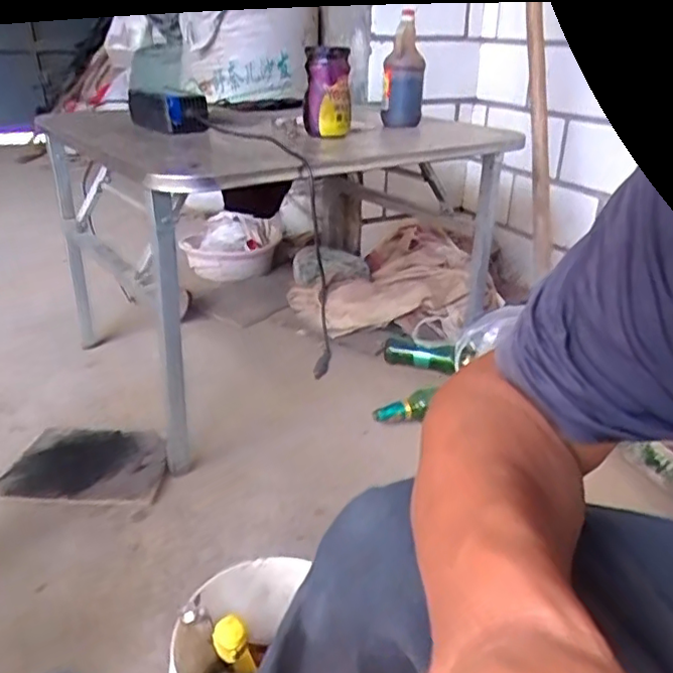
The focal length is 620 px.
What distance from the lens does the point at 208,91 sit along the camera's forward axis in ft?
6.650

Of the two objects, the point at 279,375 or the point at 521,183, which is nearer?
the point at 279,375

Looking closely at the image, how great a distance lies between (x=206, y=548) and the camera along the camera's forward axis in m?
0.982

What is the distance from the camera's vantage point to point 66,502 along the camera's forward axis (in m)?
1.053

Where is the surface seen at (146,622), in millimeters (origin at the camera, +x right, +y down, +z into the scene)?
(-259, 389, 850)

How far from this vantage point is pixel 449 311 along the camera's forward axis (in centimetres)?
149.3

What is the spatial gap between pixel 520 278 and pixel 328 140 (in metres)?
0.860

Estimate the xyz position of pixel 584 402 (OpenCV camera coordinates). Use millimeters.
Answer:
(118, 31, 295)

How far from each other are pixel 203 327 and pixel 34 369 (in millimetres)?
404

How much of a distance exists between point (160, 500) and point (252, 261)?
3.256 feet

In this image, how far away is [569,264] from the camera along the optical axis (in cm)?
31.2

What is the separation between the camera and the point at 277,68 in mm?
2017

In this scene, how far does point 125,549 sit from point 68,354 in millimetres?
701

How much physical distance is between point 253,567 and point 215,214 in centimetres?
159.0

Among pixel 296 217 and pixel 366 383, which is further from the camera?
pixel 296 217

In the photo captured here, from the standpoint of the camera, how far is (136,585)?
2.999 feet

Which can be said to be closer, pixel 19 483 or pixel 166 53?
pixel 19 483

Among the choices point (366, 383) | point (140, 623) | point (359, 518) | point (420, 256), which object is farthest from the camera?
point (420, 256)

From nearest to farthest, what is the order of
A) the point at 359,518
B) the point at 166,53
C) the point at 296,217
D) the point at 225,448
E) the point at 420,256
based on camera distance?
the point at 359,518 → the point at 225,448 → the point at 420,256 → the point at 296,217 → the point at 166,53

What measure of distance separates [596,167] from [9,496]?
139.6 cm

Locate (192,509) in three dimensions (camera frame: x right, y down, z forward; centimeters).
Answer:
(-24.1, 29.0, 104.7)

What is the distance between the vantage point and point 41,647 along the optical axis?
0.799m

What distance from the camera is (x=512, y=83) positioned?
1623 millimetres
